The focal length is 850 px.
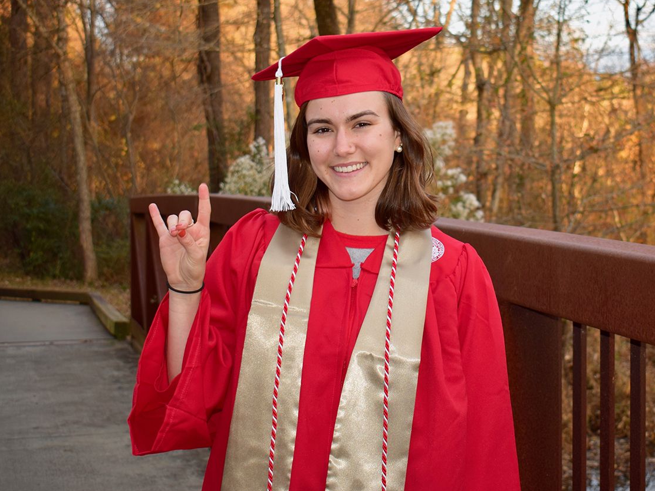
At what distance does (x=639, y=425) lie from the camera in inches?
62.3

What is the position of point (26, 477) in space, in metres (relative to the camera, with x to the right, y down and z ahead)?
(-1.17, 0.90, 3.35)

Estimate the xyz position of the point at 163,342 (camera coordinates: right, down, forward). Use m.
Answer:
(-0.36, 0.21, 1.87)

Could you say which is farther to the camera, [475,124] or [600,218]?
[475,124]

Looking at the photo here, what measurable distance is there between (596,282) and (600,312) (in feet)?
0.19

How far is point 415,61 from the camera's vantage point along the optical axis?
13.4 m

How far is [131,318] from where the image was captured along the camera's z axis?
6.45 m

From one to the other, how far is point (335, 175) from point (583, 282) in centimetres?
59

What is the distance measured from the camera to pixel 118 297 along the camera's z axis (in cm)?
1419

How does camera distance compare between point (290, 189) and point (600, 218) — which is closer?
point (290, 189)

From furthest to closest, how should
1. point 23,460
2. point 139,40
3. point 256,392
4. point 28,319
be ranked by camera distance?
1. point 139,40
2. point 28,319
3. point 23,460
4. point 256,392

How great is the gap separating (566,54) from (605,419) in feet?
22.8

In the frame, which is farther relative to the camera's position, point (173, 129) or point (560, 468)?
point (173, 129)

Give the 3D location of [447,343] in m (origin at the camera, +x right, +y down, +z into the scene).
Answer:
(0.25, 0.20, 1.74)

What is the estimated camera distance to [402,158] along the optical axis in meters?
2.02

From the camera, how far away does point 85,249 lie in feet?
52.0

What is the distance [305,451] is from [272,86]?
17.1 meters

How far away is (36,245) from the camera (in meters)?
16.3

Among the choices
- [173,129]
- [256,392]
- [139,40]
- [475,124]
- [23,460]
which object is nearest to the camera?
[256,392]

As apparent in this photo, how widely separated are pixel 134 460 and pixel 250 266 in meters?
2.01

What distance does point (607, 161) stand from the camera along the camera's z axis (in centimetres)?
859

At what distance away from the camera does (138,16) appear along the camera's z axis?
1326 cm

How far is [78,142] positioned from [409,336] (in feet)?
49.2
